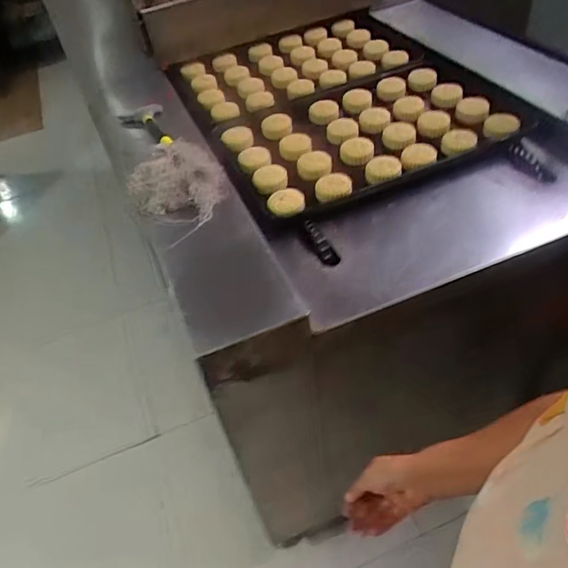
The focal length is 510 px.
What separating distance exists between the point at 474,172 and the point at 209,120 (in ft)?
2.103

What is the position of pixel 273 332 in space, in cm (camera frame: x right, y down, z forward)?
(-1.5, 6.9, 73.3)

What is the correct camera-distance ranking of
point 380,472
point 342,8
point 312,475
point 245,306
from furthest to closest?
1. point 342,8
2. point 312,475
3. point 245,306
4. point 380,472

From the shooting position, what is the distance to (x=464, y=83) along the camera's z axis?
1.222 m

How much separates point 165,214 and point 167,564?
1.118m

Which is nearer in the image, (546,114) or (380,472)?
(380,472)

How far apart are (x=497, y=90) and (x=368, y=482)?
3.156ft

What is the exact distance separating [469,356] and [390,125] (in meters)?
0.546

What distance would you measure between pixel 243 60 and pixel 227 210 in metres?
0.745

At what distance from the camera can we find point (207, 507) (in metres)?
1.561

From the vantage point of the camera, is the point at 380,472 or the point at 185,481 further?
the point at 185,481

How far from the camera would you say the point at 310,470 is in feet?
3.356

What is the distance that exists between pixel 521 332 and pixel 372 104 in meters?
0.659

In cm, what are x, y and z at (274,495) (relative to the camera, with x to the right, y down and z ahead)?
(-2.1, 44.0, 105.5)

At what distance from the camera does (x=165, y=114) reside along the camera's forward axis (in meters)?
1.241

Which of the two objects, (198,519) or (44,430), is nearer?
(198,519)

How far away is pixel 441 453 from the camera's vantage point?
597 mm

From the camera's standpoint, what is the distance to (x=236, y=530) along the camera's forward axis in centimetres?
154.3

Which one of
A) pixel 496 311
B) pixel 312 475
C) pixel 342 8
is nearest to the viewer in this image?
pixel 496 311

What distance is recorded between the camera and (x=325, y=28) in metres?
1.576

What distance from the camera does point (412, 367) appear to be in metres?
0.913

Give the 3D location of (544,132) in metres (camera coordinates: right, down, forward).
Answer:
(0.535, -0.312, 1.041)

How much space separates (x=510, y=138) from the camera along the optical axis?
103.8 cm
